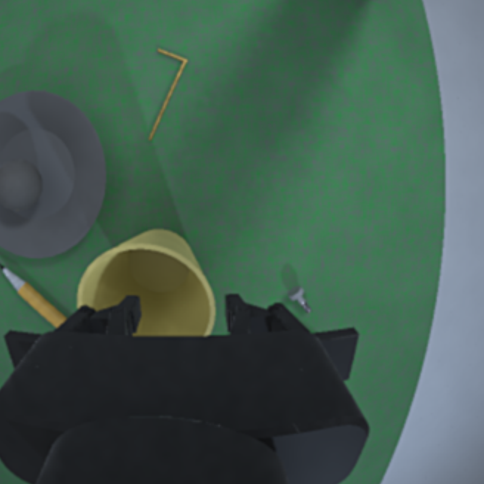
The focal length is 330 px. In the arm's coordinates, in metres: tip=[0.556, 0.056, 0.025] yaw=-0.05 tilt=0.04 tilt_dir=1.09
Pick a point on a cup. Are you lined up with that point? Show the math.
Cup: pixel (155, 285)
Going straight down, the gripper lands at: (186, 252)
Error right in the image ≈ -0.029 m
Error up in the image ≈ -0.040 m
Image right, in the arm's axes = (cos(yaw), sin(yaw)) = (cos(-0.05), sin(-0.05)) = (0.999, -0.050)
Image up, in the arm's axes = (-sin(yaw), cos(yaw)) = (0.050, 0.999)
Move = error right * image right + error up * image up = -0.029 * (0.999, -0.050) + (-0.040) * (0.050, 0.999) = (-0.031, -0.039) m
Target = tip + move = (0.556, 0.056) + (-0.031, -0.039) = (0.525, 0.017) m
Distance to move = sqrt((-0.031)^2 + (-0.039)^2) = 0.050 m
Lined up (within 0.02 m)? 0.050 >= 0.02, so no
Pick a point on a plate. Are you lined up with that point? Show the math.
Plate: pixel (61, 166)
Going straight down, the gripper lands at: (186, 252)
Error right in the image ≈ -0.107 m
Error up in the image ≈ 0.069 m
Image right, in the arm's axes = (cos(yaw), sin(yaw)) = (cos(-0.05), sin(-0.05)) = (0.999, -0.050)
Image up, in the arm's axes = (-sin(yaw), cos(yaw)) = (0.050, 0.999)
Move = error right * image right + error up * image up = -0.107 * (0.999, -0.050) + 0.069 * (0.050, 0.999) = (-0.103, 0.074) m
Target = tip + move = (0.556, 0.056) + (-0.103, 0.074) = (0.453, 0.130) m
Distance to move = sqrt((-0.103)^2 + 0.074^2) = 0.127 m
Lined up (within 0.02 m)? 0.127 >= 0.02, so no
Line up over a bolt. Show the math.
Bolt: pixel (297, 294)
Going straight down, the gripper lands at: (186, 252)
Error right in the image ≈ 0.096 m
Error up in the image ≈ -0.050 m
Image right, in the arm's axes = (cos(yaw), sin(yaw)) = (cos(-0.05), sin(-0.05)) = (0.999, -0.050)
Image up, in the arm's axes = (-sin(yaw), cos(yaw)) = (0.050, 0.999)
Move = error right * image right + error up * image up = 0.096 * (0.999, -0.050) + (-0.050) * (0.050, 0.999) = (0.093, -0.055) m
Target = tip + move = (0.556, 0.056) + (0.093, -0.055) = (0.649, 0.001) m
Distance to move = sqrt(0.093^2 + (-0.055)^2) = 0.108 m
Lined up before moving (within 0.02 m)? 0.108 >= 0.02, so no
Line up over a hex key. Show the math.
Hex key: pixel (171, 89)
Going straight down, the gripper lands at: (186, 252)
Error right in the image ≈ -0.008 m
Error up in the image ≈ 0.129 m
Image right, in the arm's axes = (cos(yaw), sin(yaw)) = (cos(-0.05), sin(-0.05)) = (0.999, -0.050)
Image up, in the arm's axes = (-sin(yaw), cos(yaw)) = (0.050, 0.999)
Move = error right * image right + error up * image up = -0.008 * (0.999, -0.050) + 0.129 * (0.050, 0.999) = (-0.002, 0.129) m
Target = tip + move = (0.556, 0.056) + (-0.002, 0.129) = (0.554, 0.185) m
Distance to move = sqrt((-0.002)^2 + 0.129^2) = 0.129 m
Lined up before moving (within 0.02 m)? 0.129 >= 0.02, so no
